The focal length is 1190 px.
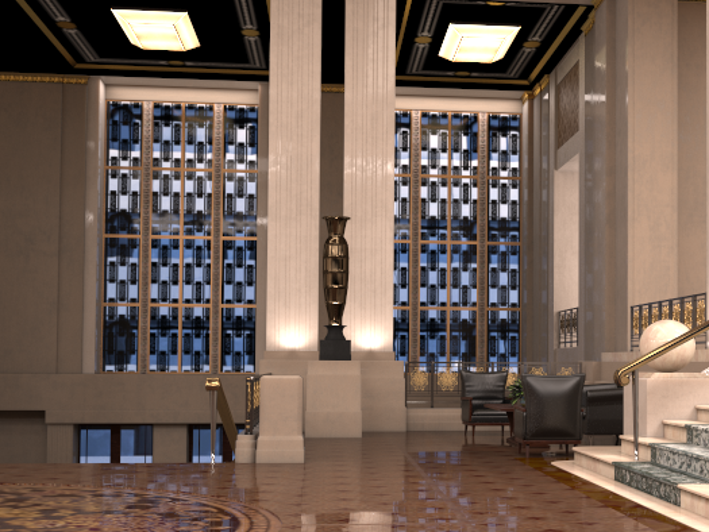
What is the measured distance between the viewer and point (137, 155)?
24.1 meters

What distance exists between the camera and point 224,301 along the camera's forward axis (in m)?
23.9

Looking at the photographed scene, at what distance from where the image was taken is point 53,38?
21376mm

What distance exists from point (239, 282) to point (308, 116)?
304 inches

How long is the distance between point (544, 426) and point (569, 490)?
9.85 ft

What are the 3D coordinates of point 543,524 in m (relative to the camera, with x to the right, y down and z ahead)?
(1.09, 1.50, 6.79)

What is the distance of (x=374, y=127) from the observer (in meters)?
16.7

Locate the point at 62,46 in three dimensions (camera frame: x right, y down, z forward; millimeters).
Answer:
(-5122, -3871, 21972)

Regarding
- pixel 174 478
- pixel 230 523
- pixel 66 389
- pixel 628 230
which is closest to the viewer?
pixel 230 523

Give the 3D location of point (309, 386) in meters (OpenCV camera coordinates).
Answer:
(-0.54, 1.50, 14.84)

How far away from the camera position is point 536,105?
23283 mm

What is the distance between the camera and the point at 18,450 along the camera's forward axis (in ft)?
76.1

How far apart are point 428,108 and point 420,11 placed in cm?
525

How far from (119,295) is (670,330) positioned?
15.4 metres

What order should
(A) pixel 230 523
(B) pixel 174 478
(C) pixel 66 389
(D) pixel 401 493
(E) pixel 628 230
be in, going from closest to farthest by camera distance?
(A) pixel 230 523 < (D) pixel 401 493 < (B) pixel 174 478 < (E) pixel 628 230 < (C) pixel 66 389

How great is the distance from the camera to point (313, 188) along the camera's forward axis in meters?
16.7

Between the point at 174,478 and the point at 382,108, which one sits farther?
the point at 382,108

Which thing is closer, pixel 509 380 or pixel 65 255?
pixel 509 380

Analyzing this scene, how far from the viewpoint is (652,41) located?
16.2 metres

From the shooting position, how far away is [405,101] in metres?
24.2

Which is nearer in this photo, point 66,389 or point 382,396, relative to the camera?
point 382,396

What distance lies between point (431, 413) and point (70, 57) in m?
10.7

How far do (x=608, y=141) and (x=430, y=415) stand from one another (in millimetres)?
4661
